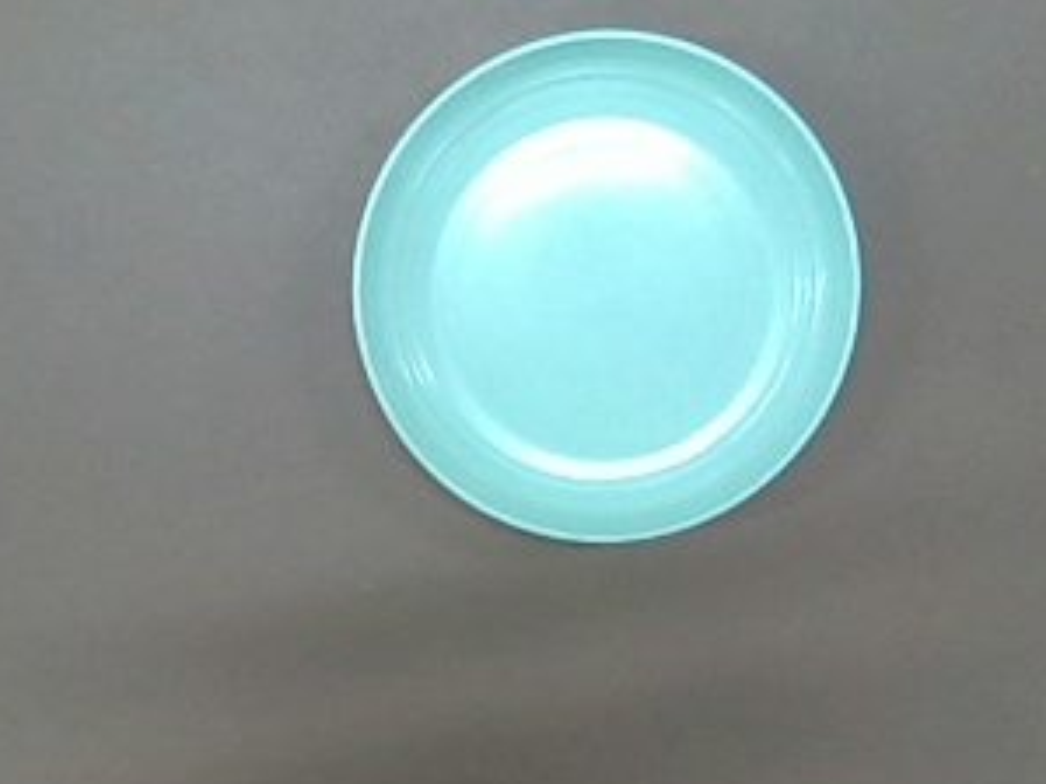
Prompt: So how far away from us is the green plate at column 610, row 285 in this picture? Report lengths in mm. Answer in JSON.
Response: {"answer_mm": 545}

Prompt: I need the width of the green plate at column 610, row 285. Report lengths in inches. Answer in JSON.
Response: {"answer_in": 8}

